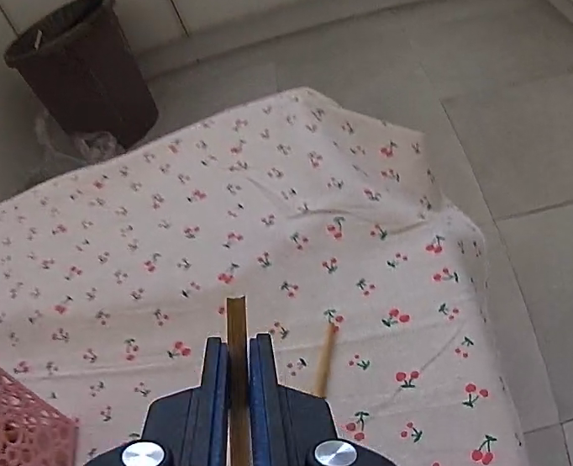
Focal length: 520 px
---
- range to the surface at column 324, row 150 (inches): 17.4
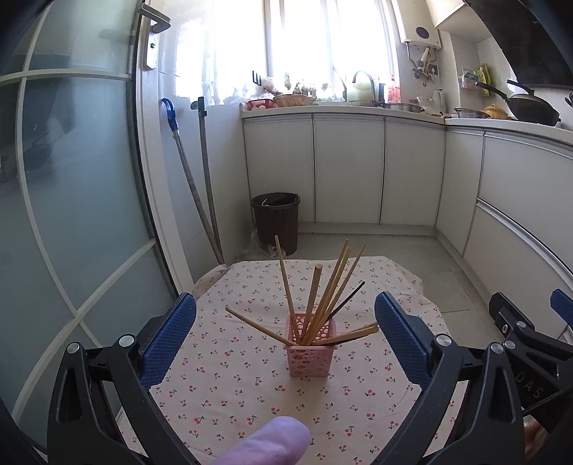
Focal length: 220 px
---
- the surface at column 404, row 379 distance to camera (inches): 11.2
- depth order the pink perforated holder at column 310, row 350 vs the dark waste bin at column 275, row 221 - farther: dark waste bin
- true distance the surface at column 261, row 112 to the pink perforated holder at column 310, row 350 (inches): 47.1
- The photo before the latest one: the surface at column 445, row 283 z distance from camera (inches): 13.2
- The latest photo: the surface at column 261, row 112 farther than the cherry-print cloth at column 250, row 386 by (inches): 31.4
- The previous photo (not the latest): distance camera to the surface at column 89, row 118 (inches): 38.6
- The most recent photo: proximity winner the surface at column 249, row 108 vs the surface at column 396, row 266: surface at column 396, row 266
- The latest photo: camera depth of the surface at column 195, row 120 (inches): 27.8
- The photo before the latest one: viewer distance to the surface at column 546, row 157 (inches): 28.5
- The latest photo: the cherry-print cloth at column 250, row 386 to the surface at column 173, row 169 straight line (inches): 24.5
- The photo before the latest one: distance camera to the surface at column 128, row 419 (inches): 13.0
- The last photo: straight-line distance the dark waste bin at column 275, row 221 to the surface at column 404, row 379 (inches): 35.2
